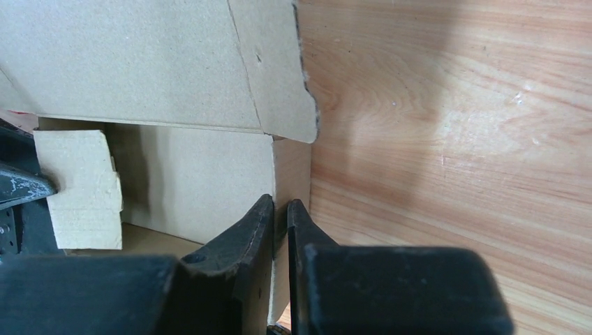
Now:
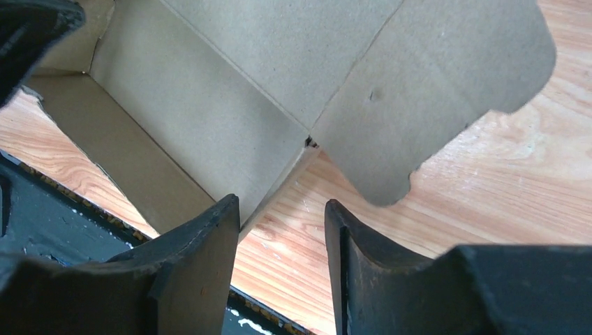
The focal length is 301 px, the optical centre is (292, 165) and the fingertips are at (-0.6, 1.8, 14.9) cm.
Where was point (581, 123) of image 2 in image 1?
[489, 97]
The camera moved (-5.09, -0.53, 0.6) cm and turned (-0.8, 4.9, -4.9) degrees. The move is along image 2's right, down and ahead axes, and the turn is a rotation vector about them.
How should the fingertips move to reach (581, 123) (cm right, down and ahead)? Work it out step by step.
Match in image 1: (489, 97)
Lens distortion: small
Corrected for the turn = (489, 97) rotated by (0.8, -4.9, 4.9) degrees = (460, 111)
Shift in x = 460 - 581 = -121 px
Pixels from centre = 460 - 292 = 168 px
Depth = (focal length × move right - pixels from centre × move ahead) / shift = (301 × (-5.09) - 168 × 0.6) / (-121) = (-1532.09 - 100.8) / (-121) = -1632.89 / (-121) = 13.5 cm
Right of the camera = (x - centre x) × depth / focal length = (581 - 292) × 13.5 / 301 = 13.0 cm
Down from the camera = (y - centre y) × depth / focal length = (123 - 165) × 13.5 / 301 = -1.9 cm
From the fingertips = (right, down, depth) - fingertips = (13.0, -1.9, 13.5) - (-0.6, 1.8, 14.9) = (13.6, -3.7, -1.4) cm
Between the fingers? no
